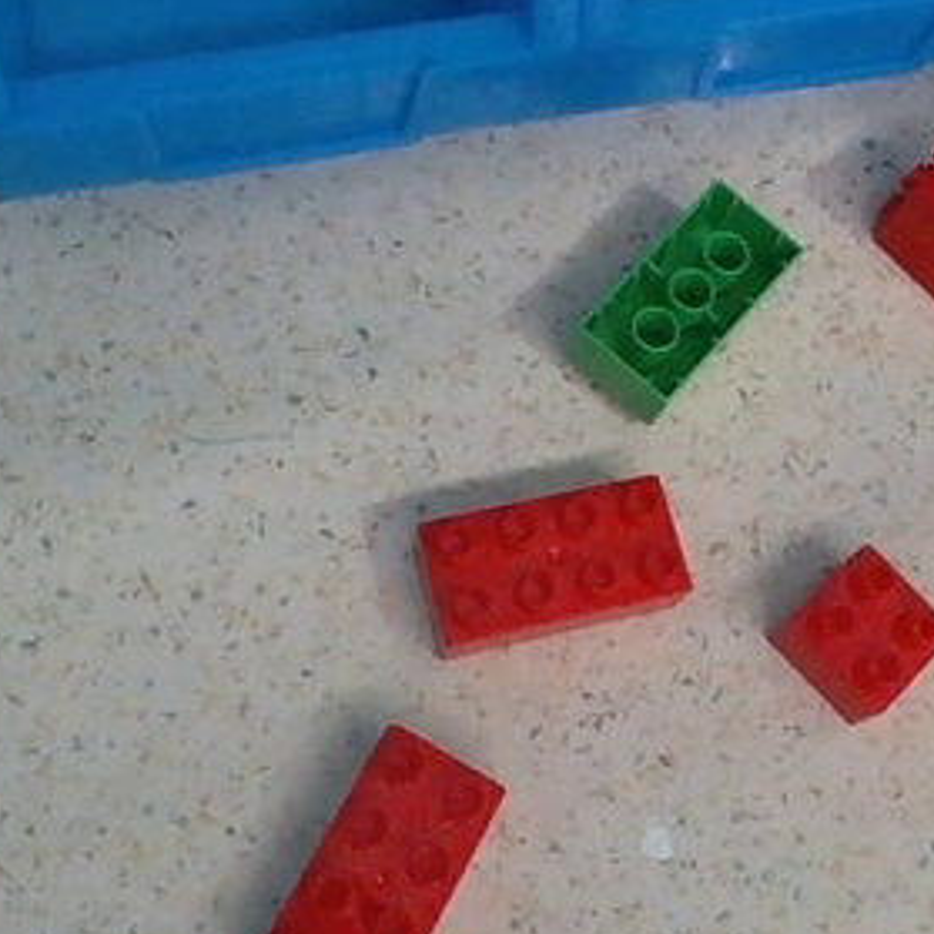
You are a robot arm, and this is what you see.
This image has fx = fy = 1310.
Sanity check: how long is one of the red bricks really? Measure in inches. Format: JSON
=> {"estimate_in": 2.6}
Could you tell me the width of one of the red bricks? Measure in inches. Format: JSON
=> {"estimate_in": 1.3}
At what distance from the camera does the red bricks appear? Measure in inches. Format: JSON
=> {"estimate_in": 12.7}
